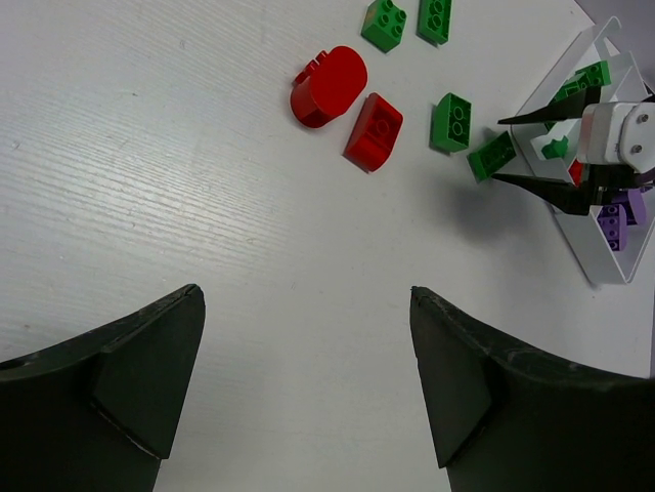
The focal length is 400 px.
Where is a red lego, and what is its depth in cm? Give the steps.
Location: (369, 148)
Endpoints: (361, 166), (388, 102)
Span in pixels = sqrt((388 - 361)^2 + (166 - 102)^2) = 69 px
Real span ≈ 5.9 cm
Depth = focal length * real span / span in pixels = 400 * 5.9 / 69 = 34.2 cm
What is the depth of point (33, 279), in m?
0.229
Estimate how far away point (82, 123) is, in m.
0.245
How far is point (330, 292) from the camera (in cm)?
33.0
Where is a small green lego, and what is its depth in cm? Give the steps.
Location: (383, 28)
Endpoints: (365, 19), (403, 31)
Span in pixels = sqrt((403 - 365)^2 + (31 - 19)^2) = 40 px
Real span ≈ 3.5 cm
Depth = focal length * real span / span in pixels = 400 * 3.5 / 40 = 35.0 cm
